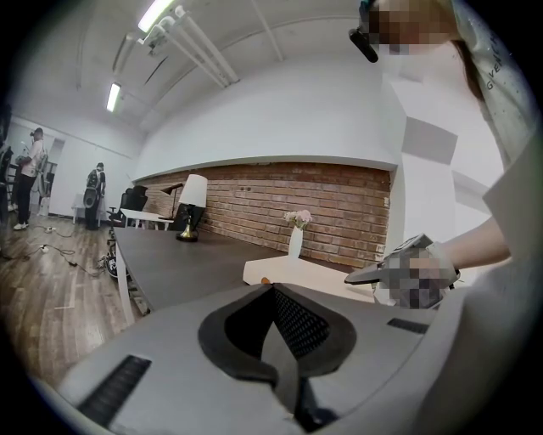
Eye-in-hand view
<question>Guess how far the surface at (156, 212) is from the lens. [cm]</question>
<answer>The surface at (156, 212) sits about 177.7 centimeters away.</answer>
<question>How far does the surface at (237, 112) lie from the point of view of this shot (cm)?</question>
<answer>113.4 centimeters, roughly.</answer>
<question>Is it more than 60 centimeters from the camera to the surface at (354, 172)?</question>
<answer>Yes</answer>
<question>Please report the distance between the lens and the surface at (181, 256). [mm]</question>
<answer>Looks like 430 millimeters.</answer>
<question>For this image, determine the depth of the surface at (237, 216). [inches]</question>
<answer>It's 43.6 inches away.</answer>
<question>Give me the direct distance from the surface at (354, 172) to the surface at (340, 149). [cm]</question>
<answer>It comes to 19.7 centimeters.</answer>
